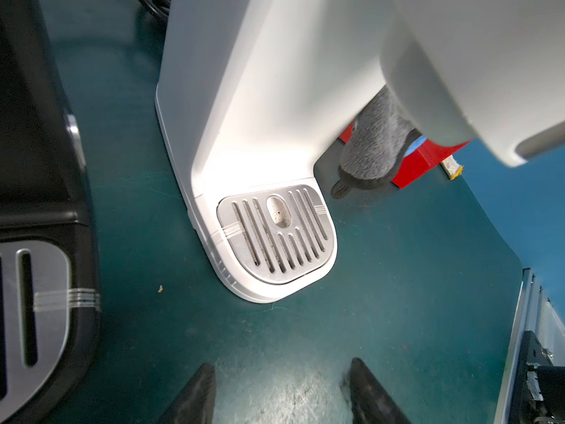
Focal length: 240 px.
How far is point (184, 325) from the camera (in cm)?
14.3
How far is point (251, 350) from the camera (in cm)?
15.8
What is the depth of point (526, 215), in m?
0.442
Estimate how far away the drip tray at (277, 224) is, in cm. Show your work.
Real size ≈ 6.7 cm
Opposite edges: (269, 190), (286, 282)
Size in pixels = sqrt((286 - 269)^2 + (282 - 190)^2) = 94 px
Distance = focal length * real size / size in pixels = 240 * 6.7 / 94 = 17.1 cm
